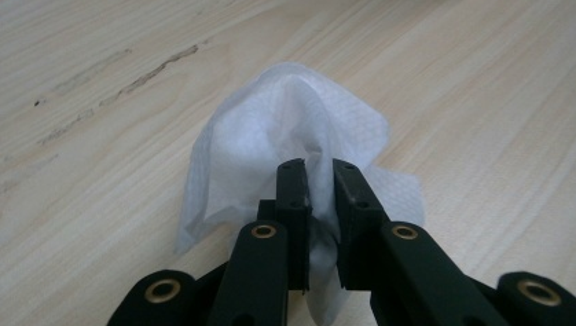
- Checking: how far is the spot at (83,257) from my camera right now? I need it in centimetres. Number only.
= 12.3
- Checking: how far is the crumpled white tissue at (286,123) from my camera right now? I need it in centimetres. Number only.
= 10.4
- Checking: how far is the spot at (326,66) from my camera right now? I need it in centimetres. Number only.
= 16.9
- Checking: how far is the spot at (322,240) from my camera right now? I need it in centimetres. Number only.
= 9.0
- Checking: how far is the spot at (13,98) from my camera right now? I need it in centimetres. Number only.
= 15.6
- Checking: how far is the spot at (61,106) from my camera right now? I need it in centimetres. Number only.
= 15.4
